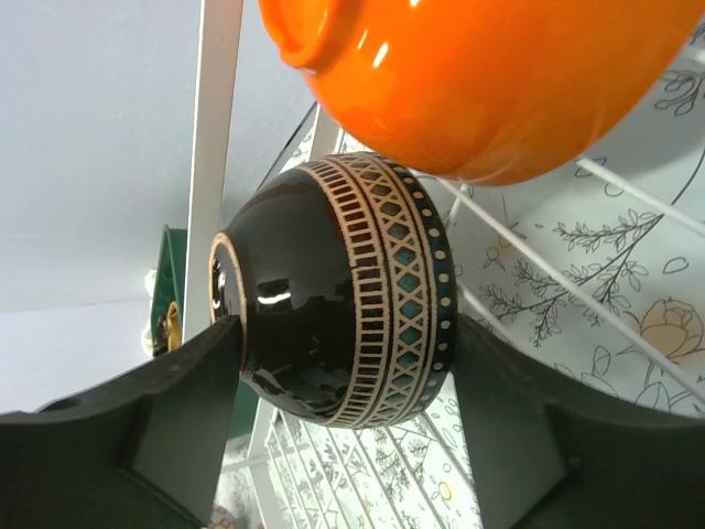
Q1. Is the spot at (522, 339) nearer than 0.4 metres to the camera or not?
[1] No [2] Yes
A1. [2]

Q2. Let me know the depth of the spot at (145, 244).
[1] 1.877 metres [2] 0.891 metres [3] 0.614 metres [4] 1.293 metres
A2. [3]

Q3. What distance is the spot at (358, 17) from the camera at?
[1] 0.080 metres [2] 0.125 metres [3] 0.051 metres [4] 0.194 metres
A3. [1]

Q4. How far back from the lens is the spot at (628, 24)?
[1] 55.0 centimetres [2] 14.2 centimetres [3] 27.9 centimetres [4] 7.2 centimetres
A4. [4]

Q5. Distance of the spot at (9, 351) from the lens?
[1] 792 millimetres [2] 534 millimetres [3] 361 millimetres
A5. [1]

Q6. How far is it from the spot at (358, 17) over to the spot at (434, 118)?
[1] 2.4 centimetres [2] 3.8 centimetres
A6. [1]

